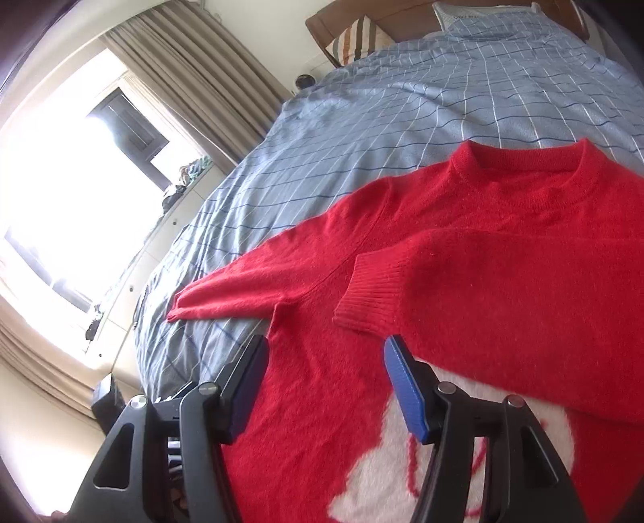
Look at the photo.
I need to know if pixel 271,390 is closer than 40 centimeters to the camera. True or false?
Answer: True
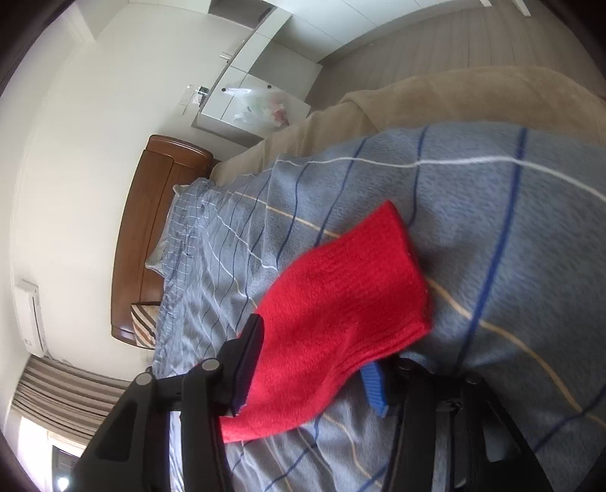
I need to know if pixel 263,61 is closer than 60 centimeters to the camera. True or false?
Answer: False
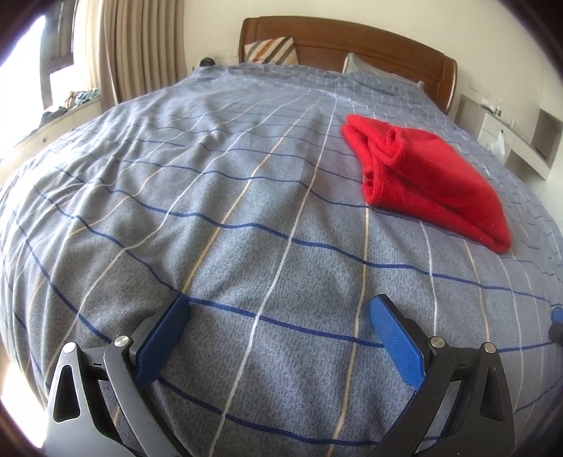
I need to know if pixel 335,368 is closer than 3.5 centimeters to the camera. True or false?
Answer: False
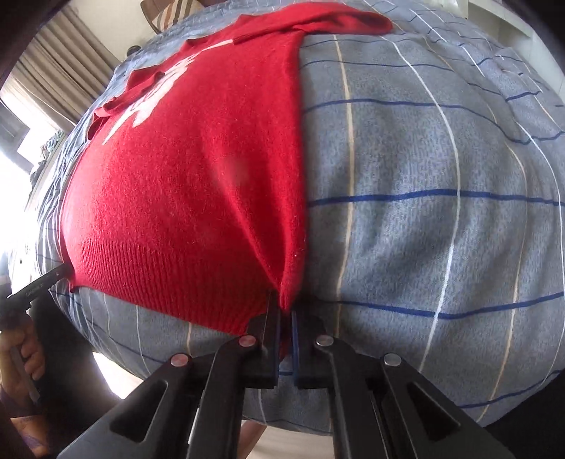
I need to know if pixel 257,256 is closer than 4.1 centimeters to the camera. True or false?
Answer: False
